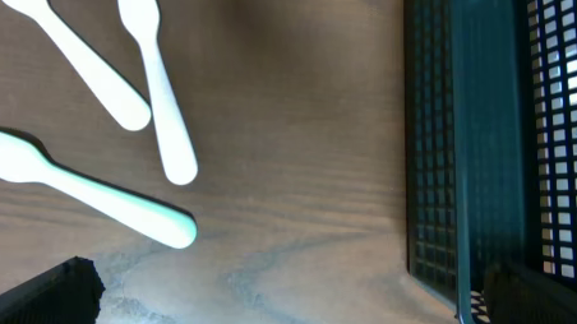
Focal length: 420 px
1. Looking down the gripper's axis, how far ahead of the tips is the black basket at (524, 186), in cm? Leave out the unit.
20.8
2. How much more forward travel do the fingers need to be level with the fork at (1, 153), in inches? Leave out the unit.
6.0
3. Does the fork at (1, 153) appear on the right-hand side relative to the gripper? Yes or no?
No.
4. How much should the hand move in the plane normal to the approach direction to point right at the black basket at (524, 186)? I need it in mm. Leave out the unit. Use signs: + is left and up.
[-189, -109]
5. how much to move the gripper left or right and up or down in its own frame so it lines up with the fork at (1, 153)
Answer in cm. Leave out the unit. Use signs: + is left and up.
[17.8, -5.0]
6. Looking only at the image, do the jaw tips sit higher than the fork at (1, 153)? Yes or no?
No.
